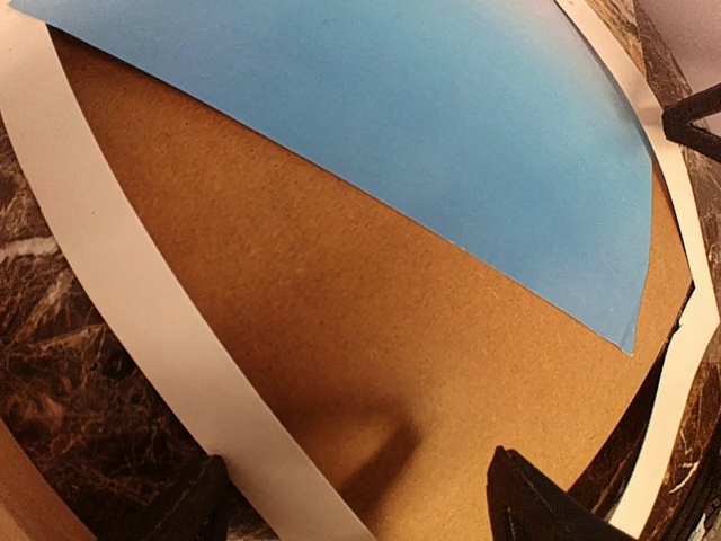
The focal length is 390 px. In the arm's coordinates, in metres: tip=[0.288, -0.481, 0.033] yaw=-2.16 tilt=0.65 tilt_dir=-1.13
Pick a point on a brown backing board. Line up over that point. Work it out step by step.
Brown backing board: pixel (401, 357)
Spot straight below the gripper: (342, 460)
Gap right in the picture ≈ 0.019 m
Gap up in the picture ≈ 0.031 m
Picture right, in the arm's axes = (cos(yaw), sin(yaw)) = (cos(-2.16), sin(-2.16)) = (-0.556, -0.831)
Picture up, in the arm's axes = (-sin(yaw), cos(yaw)) = (0.831, -0.556)
Move = gap right × picture right + gap up × picture up = 0.019 × (-0.556, -0.831) + 0.031 × (0.831, -0.556) = (0.015, -0.033) m
Goal = tip + move = (0.288, -0.481) + (0.015, -0.033) = (0.303, -0.514) m
Length of the move = √(0.015² + (-0.033)²) = 0.036 m
Already lined up (within 0.02 m)? 0.036 ≥ 0.02, so no
